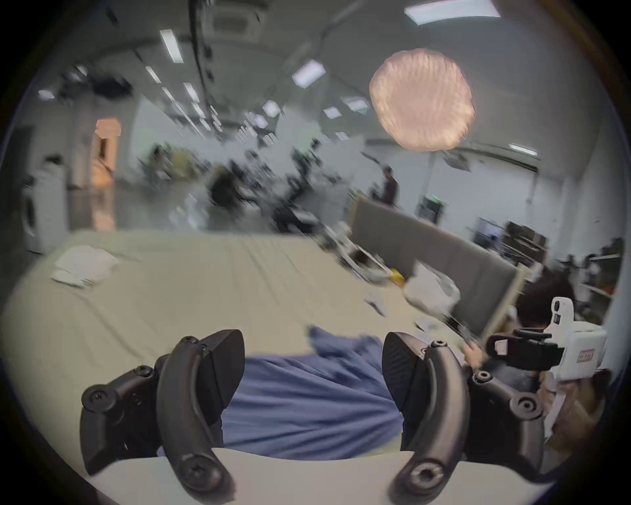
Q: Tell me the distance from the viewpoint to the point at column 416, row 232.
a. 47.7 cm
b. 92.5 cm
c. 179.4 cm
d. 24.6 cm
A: b
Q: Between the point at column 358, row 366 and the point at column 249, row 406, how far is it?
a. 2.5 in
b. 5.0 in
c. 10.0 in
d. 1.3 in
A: c
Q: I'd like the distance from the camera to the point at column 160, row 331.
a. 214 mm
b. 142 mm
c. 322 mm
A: c
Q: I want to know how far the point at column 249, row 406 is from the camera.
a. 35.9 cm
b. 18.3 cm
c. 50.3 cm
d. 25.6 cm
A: d
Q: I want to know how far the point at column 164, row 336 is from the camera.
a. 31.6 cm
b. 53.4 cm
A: a
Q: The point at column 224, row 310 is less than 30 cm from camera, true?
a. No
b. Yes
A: a
